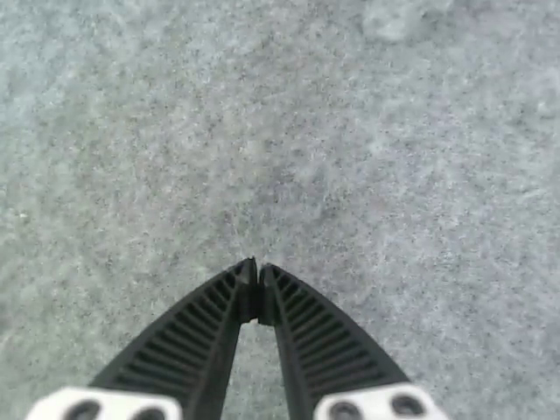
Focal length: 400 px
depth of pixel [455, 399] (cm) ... 13
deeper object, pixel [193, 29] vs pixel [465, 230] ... pixel [193, 29]
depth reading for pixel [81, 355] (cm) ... 15
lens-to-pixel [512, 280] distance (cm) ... 14
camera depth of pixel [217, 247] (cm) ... 15
